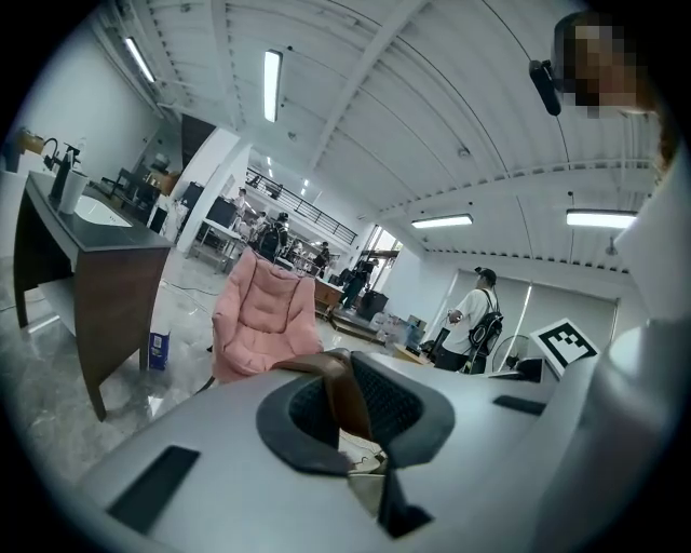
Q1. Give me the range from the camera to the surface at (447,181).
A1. 1881mm

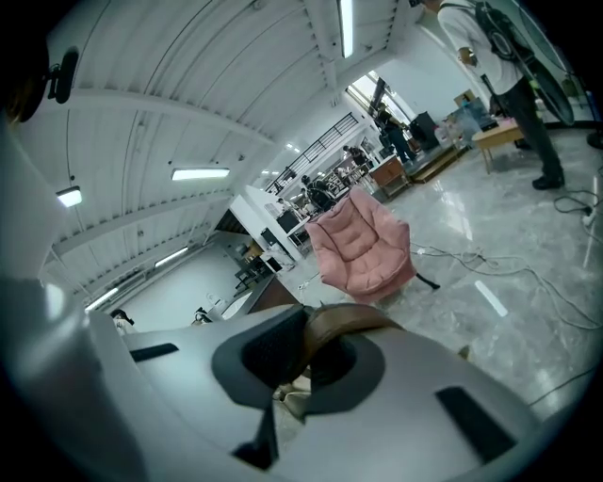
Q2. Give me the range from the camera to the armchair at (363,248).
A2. 1093mm

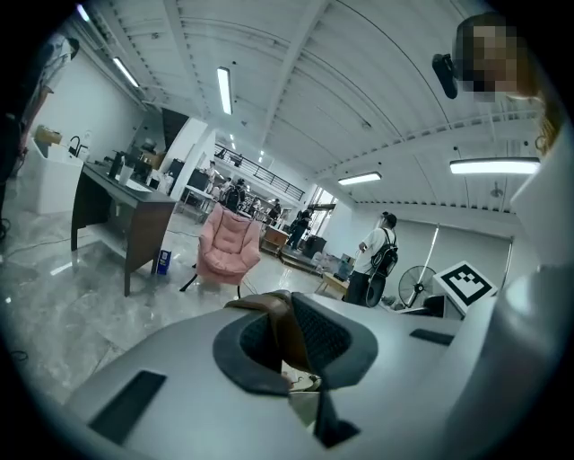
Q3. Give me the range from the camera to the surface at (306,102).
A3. 1670mm

